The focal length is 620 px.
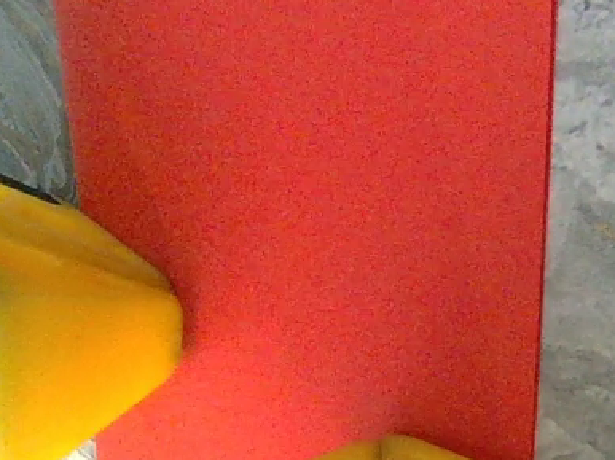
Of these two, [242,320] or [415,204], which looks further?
[242,320]

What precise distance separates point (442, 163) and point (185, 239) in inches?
2.11

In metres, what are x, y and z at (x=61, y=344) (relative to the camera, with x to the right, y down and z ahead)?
(-0.036, 0.017, 0.096)

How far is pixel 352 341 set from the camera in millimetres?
96

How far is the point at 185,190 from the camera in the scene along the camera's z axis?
115 millimetres

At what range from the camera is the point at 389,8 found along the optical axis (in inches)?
3.33

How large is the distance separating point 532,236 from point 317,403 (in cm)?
4.6

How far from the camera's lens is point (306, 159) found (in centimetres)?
9.7

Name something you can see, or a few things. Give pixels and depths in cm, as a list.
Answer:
- flat red sheet (329,124): 9.3 cm

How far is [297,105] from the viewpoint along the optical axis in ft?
0.317

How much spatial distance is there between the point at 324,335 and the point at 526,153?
43mm

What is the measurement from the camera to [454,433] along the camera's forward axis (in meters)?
0.086

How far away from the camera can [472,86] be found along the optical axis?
3.09 inches

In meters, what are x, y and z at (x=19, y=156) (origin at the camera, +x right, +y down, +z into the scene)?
(-0.065, -0.017, 0.149)

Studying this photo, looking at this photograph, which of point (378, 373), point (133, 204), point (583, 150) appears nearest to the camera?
point (583, 150)

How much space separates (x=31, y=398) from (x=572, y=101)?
84 millimetres

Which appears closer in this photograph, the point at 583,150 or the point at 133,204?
the point at 583,150

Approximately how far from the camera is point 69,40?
131 mm
